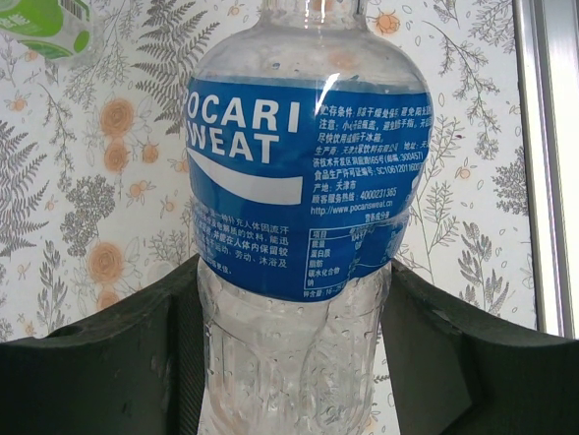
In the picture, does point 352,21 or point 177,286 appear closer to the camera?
point 352,21

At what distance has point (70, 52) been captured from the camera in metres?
0.377

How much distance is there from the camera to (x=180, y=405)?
0.340ft

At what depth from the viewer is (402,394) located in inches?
4.30

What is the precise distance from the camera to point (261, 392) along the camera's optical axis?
10.7 centimetres

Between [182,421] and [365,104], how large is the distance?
9.4 cm

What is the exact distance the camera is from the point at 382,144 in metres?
0.076

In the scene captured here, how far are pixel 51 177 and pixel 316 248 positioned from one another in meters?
0.417

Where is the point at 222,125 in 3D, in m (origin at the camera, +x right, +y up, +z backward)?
(-0.013, 0.018, -0.076)

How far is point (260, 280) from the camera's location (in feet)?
0.283

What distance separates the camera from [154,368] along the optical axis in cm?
8.6

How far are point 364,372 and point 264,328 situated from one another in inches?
1.66

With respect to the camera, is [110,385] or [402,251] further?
[402,251]

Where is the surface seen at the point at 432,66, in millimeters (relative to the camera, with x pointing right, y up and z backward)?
(120, 127, -319)

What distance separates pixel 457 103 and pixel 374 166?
0.276 metres

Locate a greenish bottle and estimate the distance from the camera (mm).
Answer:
(36,14), 326 mm

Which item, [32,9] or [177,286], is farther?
[32,9]

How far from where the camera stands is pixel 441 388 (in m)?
0.077
